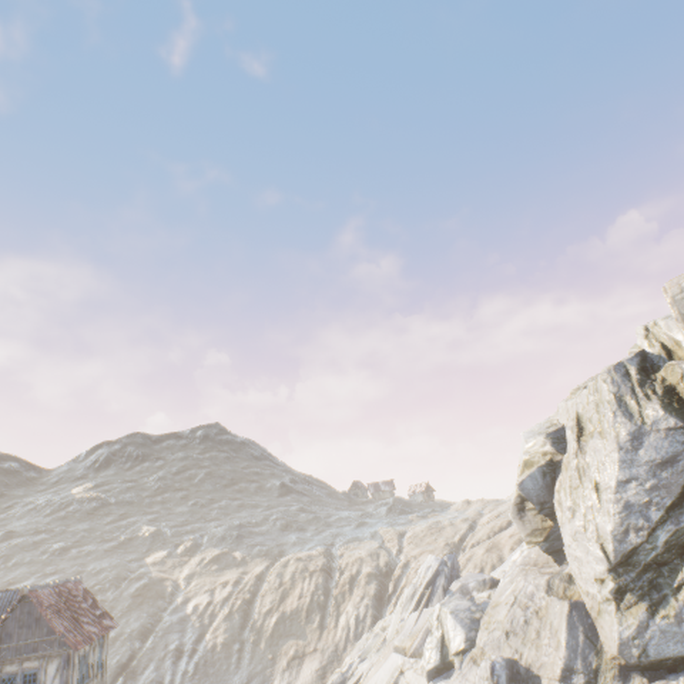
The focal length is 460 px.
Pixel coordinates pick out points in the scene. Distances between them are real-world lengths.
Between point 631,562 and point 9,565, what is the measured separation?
81.3 meters

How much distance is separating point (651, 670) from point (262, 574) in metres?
50.6

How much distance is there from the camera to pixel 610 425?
76.9 ft

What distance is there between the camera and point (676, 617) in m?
19.4

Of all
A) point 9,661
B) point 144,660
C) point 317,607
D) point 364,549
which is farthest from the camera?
point 364,549

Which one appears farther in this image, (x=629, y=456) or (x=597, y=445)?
(x=597, y=445)

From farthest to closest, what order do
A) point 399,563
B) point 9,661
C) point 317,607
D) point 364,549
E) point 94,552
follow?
1. point 94,552
2. point 364,549
3. point 399,563
4. point 317,607
5. point 9,661

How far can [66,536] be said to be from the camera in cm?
7709

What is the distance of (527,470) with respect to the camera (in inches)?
1267

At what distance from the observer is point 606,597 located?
21814mm

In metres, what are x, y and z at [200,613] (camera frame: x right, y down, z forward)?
(-16.71, 32.23, 52.44)

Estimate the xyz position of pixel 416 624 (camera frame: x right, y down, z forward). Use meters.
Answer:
(6.23, 23.68, 36.89)

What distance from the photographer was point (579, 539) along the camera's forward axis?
24.8 meters

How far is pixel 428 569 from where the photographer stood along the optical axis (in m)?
41.3

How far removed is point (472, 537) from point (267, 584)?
27046mm

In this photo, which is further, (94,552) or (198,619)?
(94,552)

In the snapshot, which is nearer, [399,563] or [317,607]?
[317,607]

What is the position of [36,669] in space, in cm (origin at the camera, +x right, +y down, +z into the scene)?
(-1438, 1547, 2082)

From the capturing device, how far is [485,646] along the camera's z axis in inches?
1123

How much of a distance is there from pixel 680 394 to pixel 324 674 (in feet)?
126

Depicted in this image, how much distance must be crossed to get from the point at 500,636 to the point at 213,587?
43.0m

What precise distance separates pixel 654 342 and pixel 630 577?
12.4m

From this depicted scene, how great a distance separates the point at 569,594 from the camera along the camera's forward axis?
2682 cm
